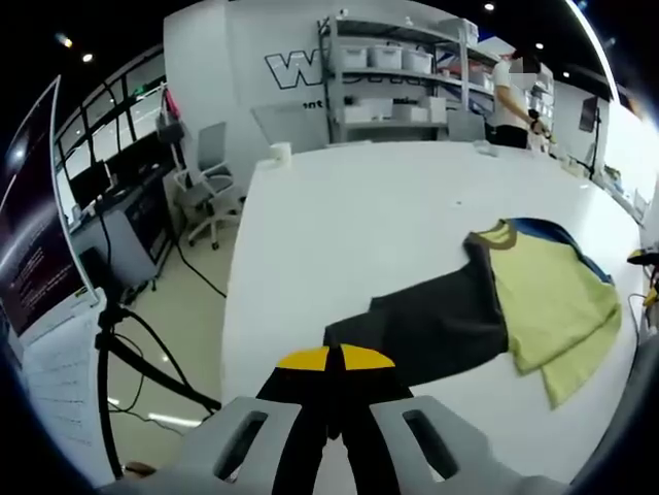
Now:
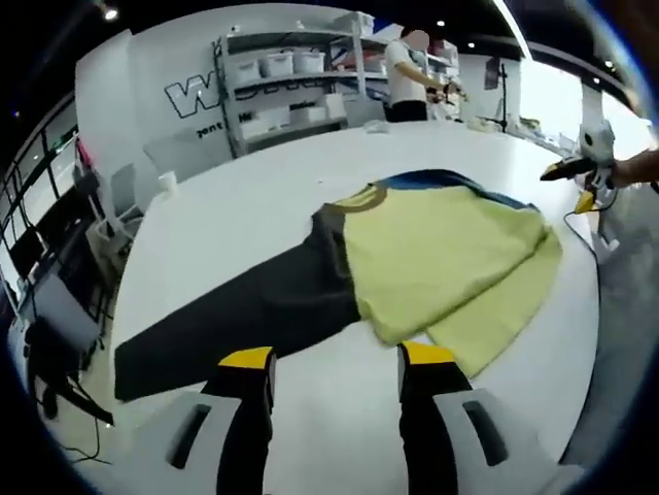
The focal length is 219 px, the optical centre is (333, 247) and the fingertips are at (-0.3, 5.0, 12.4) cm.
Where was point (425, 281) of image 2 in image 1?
[546, 329]
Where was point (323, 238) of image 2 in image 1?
[483, 272]
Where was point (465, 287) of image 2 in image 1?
[566, 340]
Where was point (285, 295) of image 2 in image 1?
[452, 319]
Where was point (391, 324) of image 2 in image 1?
[528, 360]
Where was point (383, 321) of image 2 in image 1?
[524, 356]
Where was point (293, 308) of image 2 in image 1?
[463, 334]
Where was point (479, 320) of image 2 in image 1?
[567, 367]
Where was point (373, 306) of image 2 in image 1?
[521, 344]
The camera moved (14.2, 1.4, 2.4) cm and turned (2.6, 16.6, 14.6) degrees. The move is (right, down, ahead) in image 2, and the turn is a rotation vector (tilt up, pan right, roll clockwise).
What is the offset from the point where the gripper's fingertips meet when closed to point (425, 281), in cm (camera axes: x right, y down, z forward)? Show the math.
Match in image 1: (546, 329)
Lens distortion: too large to triangulate
Depth: about 21.3 cm
Right of the camera: about 9.7 cm
Down from the camera: about 3.5 cm
From the fingertips = (right, down, depth) - fingertips = (9.7, 3.5, 21.3) - (-0.3, 5.0, 12.4) = (10.0, -1.5, 8.9) cm
Would the fingertips close on that exact spot? no
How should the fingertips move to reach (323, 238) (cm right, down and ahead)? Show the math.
Match in image 1: (483, 272)
Lens distortion: too large to triangulate
Depth: about 27.7 cm
Right of the camera = (x - centre x) * depth / focal length = (323 - 333) * 27.7 / 219 = -1.3 cm
Down from the camera = (y - centre y) * depth / focal length = (238 - 247) * 27.7 / 219 = -1.1 cm
From the fingertips = (right, down, depth) - fingertips = (-1.3, -1.1, 27.7) - (-0.3, 5.0, 12.4) = (-1.0, -6.1, 15.3) cm
Would the fingertips close on that exact spot? no
